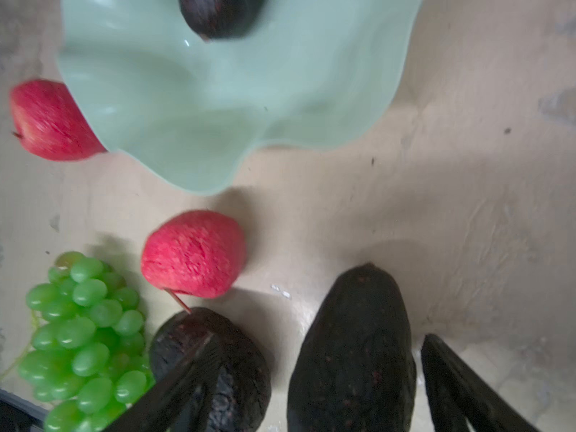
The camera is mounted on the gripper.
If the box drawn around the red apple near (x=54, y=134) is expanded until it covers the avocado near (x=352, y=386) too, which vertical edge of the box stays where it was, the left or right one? left
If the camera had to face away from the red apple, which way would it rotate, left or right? right
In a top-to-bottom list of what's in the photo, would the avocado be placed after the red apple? yes
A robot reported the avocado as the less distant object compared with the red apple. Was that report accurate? yes
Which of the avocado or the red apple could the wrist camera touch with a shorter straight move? the avocado
